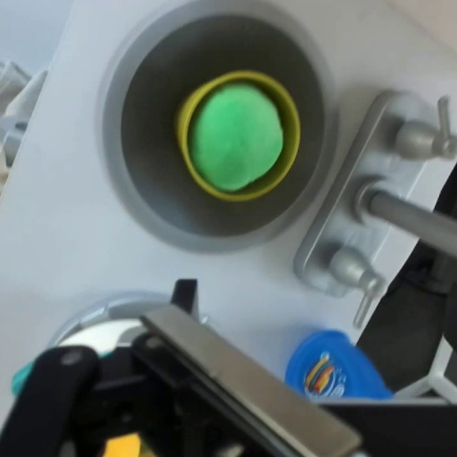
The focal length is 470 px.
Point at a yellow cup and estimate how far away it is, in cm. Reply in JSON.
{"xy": [261, 80], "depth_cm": 28.6}
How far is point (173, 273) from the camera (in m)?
0.329
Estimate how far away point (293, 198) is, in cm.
34.0
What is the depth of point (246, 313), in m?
0.359
